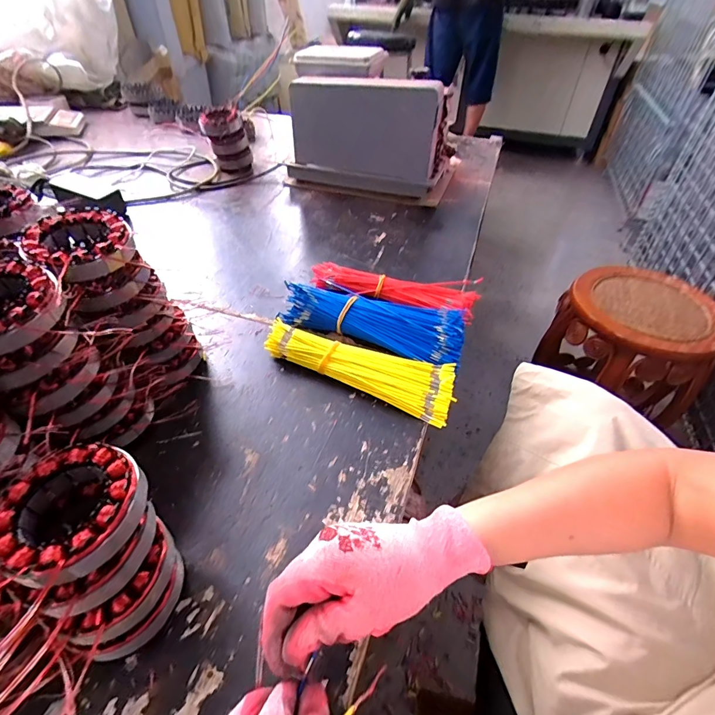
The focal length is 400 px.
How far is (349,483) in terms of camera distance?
1.310 ft

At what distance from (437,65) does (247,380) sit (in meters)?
2.485

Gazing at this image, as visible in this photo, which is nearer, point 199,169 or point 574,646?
point 574,646

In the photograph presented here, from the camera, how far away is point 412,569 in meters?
0.257

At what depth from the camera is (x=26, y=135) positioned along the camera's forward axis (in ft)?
3.343

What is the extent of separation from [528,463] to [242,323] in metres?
0.415

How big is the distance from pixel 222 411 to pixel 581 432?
404 mm

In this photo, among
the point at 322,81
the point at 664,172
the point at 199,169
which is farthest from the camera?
the point at 664,172

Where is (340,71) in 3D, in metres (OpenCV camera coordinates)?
(-0.035, -0.587, 0.827)

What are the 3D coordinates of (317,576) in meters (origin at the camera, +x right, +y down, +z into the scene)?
(-0.025, 0.136, 0.250)

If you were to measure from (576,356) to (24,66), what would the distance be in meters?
1.785

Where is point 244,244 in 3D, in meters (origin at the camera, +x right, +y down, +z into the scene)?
(-0.203, -0.202, 0.722)

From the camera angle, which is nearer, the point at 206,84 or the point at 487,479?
the point at 487,479

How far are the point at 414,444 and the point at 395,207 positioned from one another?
561 millimetres

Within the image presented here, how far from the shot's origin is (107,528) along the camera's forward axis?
0.246m

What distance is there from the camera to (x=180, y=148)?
1014 mm

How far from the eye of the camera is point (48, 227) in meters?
0.373

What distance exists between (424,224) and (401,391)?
17.20 inches

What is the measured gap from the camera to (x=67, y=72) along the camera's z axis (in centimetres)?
117.6

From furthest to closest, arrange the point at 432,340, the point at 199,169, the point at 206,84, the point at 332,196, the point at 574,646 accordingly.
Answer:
the point at 206,84, the point at 199,169, the point at 332,196, the point at 432,340, the point at 574,646

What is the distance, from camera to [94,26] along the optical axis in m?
1.318

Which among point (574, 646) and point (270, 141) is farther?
point (270, 141)

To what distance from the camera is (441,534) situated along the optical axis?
0.886ft
